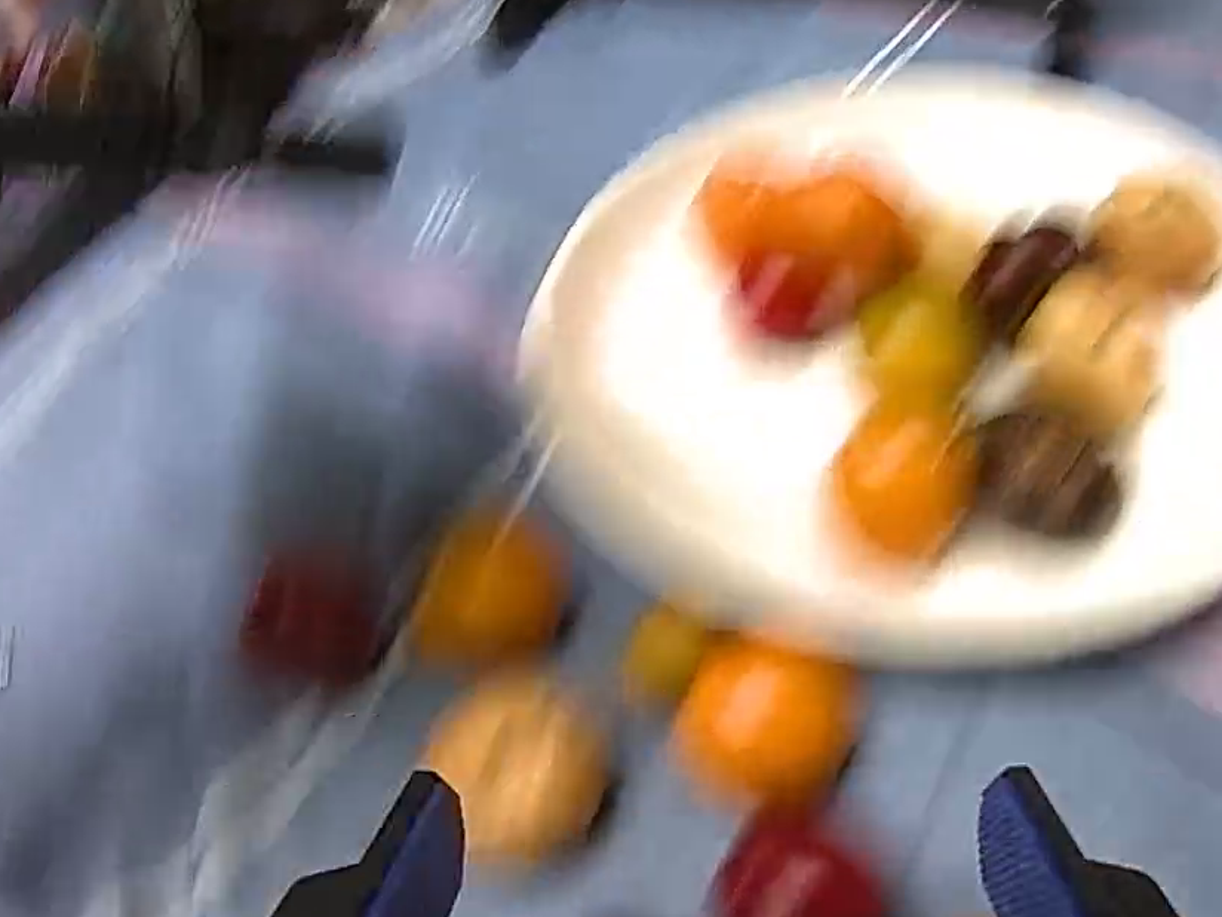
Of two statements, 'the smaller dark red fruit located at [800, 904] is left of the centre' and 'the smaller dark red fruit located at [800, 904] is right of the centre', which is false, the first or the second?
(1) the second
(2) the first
2
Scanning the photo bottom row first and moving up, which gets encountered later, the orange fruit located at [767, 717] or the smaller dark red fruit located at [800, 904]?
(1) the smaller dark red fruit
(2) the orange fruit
2
